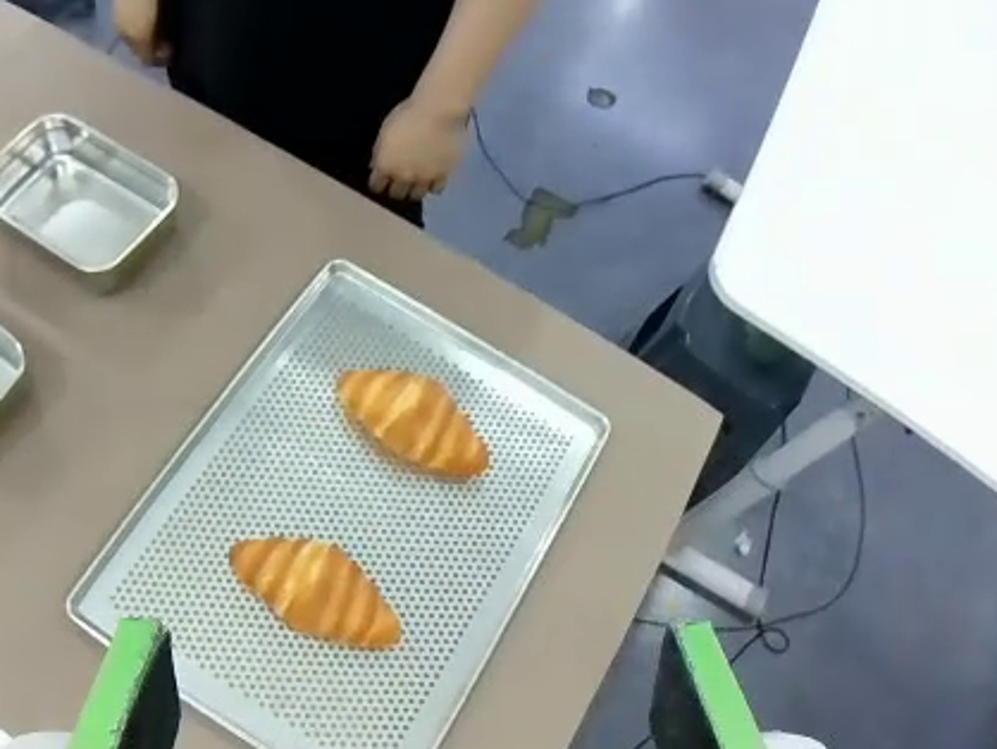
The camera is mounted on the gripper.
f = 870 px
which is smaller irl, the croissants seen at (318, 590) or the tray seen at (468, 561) the croissants
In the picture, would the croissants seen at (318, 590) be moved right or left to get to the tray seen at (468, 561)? right
